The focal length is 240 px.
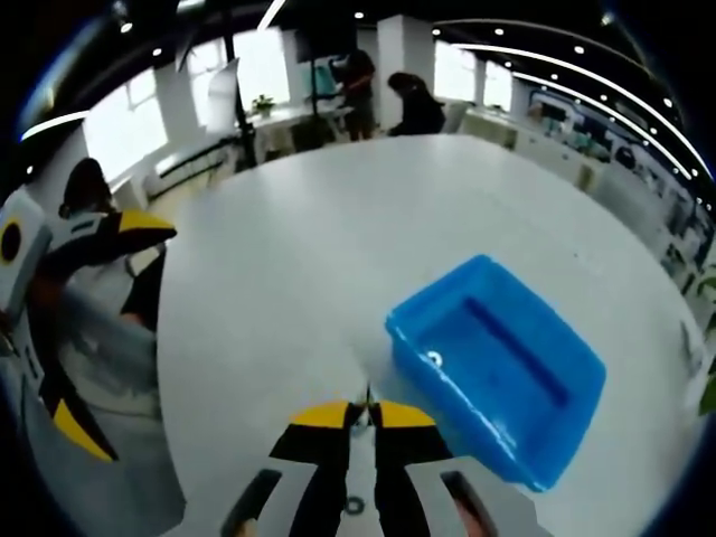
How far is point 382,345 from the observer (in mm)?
202

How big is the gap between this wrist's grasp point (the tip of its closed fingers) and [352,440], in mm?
58

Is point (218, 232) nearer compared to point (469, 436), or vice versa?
point (469, 436)

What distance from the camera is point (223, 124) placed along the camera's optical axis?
0.461 m

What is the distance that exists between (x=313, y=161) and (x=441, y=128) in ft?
4.564

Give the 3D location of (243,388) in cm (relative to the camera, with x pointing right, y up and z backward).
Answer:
(-10.2, -9.0, -17.3)

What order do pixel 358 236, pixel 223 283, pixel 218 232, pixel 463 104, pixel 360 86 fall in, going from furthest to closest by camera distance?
pixel 360 86
pixel 463 104
pixel 218 232
pixel 358 236
pixel 223 283

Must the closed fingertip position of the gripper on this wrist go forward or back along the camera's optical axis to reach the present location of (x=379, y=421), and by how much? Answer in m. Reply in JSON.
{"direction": "back", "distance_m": 0.045}

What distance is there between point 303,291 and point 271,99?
3083mm

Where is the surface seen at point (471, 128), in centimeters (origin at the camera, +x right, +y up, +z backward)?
(160.6, 228.5, -262.8)

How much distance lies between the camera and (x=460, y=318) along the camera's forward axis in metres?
0.213

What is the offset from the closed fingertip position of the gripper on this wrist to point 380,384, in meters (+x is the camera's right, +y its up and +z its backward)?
(0.012, -0.018, -0.052)

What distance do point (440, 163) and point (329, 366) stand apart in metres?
0.542

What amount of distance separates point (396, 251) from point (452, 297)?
0.104m

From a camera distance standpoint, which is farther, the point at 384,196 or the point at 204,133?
the point at 204,133

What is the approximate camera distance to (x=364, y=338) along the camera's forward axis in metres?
0.207

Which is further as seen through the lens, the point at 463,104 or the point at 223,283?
the point at 463,104

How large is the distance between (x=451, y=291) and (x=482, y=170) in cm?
49.0

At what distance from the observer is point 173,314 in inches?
8.88

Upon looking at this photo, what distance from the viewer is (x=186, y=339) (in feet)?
0.668

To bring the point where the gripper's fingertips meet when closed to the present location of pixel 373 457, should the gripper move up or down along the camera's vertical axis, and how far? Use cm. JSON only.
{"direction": "down", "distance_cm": 6.2}

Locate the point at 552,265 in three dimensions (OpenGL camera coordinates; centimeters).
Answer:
(27.9, 2.8, -26.4)

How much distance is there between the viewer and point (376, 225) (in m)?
0.325

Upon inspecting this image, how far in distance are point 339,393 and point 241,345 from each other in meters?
0.106

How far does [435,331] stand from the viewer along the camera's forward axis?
205mm

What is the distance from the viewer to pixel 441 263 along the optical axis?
0.882 feet

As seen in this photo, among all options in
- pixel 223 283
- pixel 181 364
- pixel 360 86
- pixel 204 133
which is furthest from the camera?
pixel 360 86
